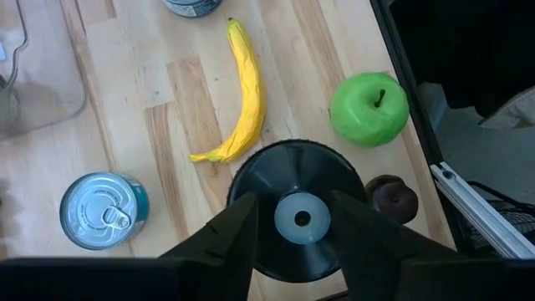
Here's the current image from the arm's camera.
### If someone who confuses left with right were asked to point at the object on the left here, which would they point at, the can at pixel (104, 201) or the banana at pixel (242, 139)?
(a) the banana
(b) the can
a

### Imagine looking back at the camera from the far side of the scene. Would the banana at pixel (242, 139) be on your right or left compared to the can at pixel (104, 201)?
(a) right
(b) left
b

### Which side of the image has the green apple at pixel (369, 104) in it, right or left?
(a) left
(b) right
b

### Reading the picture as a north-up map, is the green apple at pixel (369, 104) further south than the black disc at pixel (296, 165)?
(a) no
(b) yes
a

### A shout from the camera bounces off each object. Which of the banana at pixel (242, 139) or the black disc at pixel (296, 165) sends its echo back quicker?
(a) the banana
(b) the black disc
b

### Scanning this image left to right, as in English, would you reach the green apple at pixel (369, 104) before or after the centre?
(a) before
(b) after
b

